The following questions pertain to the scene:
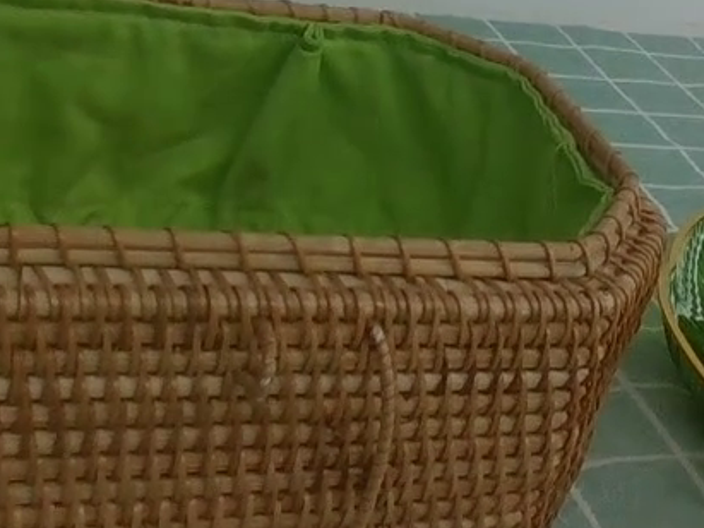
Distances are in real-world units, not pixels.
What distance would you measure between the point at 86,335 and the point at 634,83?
0.579 meters

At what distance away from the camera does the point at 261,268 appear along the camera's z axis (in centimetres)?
36.9

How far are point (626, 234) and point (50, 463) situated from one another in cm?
17.2

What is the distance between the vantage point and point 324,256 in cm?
37.6

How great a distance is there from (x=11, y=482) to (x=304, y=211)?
0.181 m

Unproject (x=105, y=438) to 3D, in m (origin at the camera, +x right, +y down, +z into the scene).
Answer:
(-0.058, 0.041, 0.368)

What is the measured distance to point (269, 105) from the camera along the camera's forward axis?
50.1 cm

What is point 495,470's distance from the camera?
42.2 cm

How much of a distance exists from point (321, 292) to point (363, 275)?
0.014 m

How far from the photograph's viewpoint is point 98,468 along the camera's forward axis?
37.2cm

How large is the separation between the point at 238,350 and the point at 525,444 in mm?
96

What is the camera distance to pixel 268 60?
493mm

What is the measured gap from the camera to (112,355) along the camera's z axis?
35.7 centimetres

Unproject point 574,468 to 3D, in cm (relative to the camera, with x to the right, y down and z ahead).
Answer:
(6.5, 6.0, 45.8)

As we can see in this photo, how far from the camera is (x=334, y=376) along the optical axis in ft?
1.249

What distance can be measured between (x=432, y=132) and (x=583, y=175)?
68mm

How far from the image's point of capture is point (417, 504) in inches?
16.43

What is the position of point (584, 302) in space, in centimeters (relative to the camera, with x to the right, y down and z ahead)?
(6.1, 1.0, 40.6)
